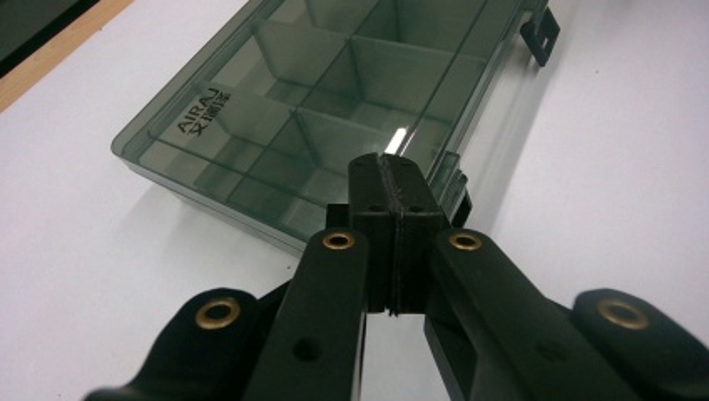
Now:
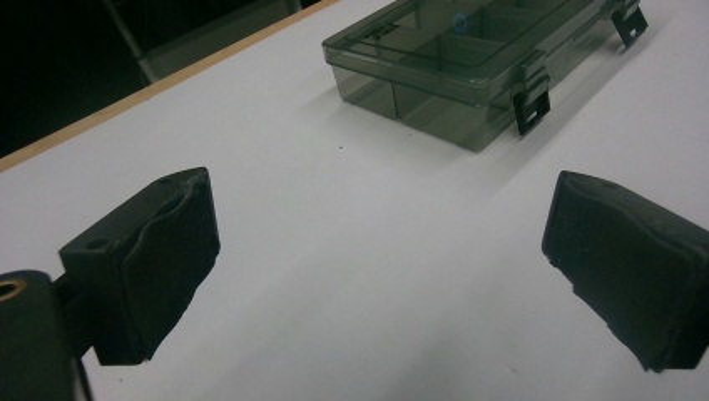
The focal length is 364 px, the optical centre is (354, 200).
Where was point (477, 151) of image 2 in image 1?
hidden
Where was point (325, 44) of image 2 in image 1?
[115, 150]
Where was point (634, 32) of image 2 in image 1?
[546, 42]
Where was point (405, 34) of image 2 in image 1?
[246, 105]
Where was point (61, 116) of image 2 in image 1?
out of view
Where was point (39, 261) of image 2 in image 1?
out of view
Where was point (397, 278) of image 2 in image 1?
out of view
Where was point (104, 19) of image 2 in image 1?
out of view
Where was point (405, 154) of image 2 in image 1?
hidden
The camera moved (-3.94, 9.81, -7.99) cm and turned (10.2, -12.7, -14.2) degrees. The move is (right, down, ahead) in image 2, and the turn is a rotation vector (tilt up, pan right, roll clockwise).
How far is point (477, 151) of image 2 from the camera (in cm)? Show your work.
Match in image 1: hidden, so can't triangulate
Depth ≈ 21.4 cm
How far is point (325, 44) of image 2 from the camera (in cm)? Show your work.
Match in image 1: (115, 150)
Lens distortion: small
Without the rotation = (115, 150) rotated by (-10.2, 12.7, 14.2) degrees = (229, 176)
Disparity in y = 176 − 44 = 132 px
Pixels from centre = 176 − 200 = -24 px
Depth = (focal length × move down − pixels from centre × move ahead) / disparity = (364 × 9.81 − (-24) × (-7.99)) / 132 = (3570.84 − 191.76) / 132 = 3379.08 / 132 = 25.6 cm
